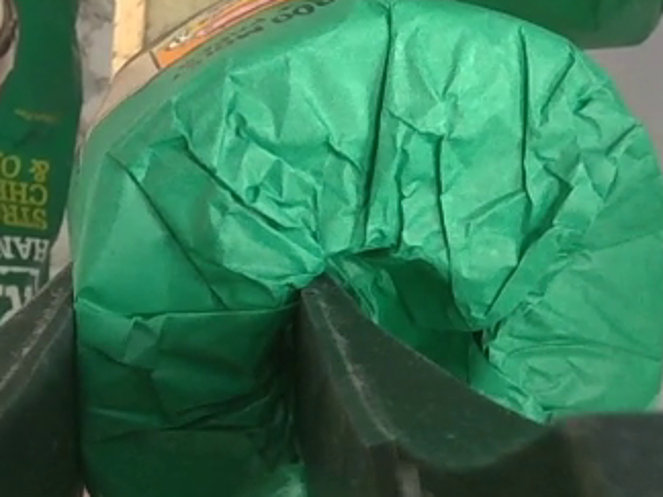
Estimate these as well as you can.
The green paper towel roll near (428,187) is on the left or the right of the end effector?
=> right
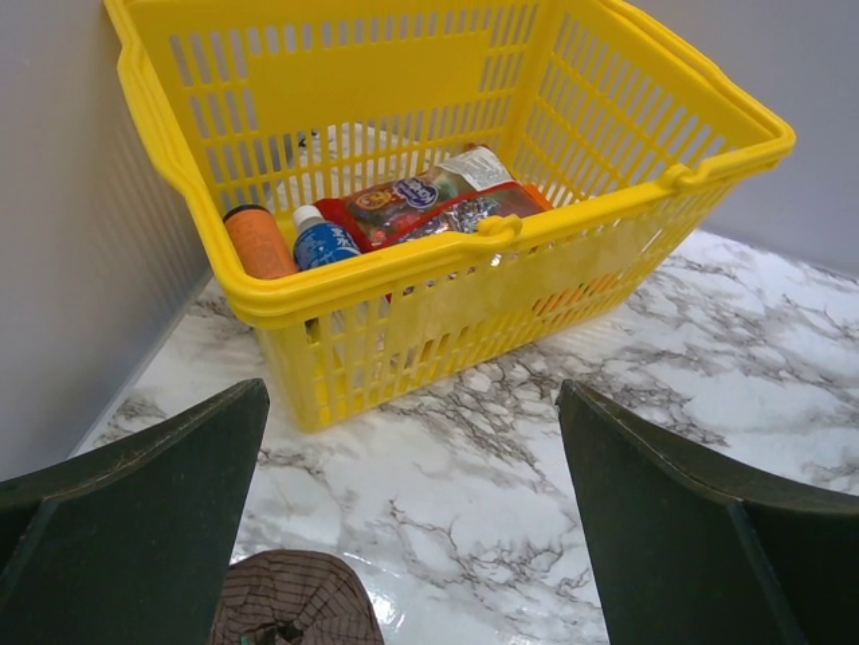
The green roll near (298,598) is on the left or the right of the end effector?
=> left
